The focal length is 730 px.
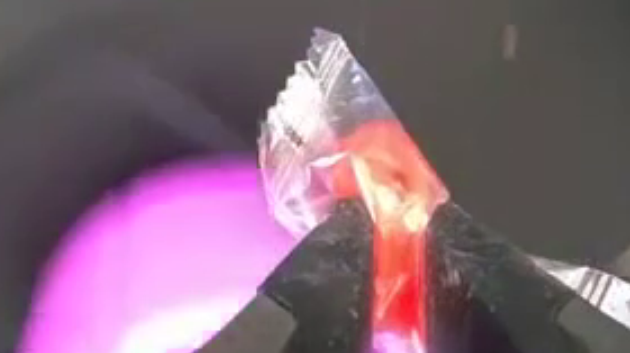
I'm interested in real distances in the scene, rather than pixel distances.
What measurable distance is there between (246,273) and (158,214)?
0.208ft

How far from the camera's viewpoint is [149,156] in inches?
11.84

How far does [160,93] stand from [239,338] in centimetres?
23.5

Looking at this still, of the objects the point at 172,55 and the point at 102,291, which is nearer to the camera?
the point at 102,291

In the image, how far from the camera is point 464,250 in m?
0.086

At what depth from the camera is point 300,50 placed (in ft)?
0.982

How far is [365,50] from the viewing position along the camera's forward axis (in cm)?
30.8

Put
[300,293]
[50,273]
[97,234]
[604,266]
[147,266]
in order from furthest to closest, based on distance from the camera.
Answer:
1. [604,266]
2. [50,273]
3. [97,234]
4. [147,266]
5. [300,293]

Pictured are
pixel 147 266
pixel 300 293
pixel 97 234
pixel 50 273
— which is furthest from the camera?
pixel 50 273

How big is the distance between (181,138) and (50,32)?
66 mm

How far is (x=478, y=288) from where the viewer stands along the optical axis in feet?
0.252

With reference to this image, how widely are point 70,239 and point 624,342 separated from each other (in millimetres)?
272

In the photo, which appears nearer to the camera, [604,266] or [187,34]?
[187,34]

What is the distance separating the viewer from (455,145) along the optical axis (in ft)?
1.122

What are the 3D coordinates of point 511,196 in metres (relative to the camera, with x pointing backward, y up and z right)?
(-0.366, -0.010, 0.099)

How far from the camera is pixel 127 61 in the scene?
0.281 metres

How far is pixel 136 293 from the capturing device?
212mm

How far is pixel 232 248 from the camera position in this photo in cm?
22.8

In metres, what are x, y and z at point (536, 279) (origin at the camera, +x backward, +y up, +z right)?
(-0.079, -0.011, 0.024)

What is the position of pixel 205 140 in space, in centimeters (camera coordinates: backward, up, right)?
(-30.5, 1.5, -4.5)

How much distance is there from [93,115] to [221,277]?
4.38 inches

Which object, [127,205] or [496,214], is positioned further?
[496,214]
